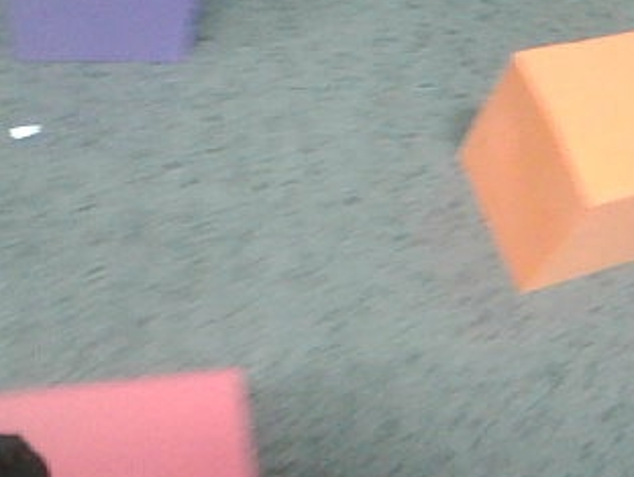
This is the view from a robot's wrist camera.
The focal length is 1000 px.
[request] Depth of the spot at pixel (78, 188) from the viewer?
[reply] Around 34.0 cm.
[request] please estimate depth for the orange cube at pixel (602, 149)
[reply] Somewhere near 31.2 cm.
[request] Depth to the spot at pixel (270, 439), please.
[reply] I'd say 30.7 cm.
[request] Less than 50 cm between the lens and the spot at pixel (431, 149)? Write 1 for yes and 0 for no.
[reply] 1
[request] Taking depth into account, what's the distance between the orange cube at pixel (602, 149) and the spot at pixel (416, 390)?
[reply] Roughly 9.8 cm in a straight line.
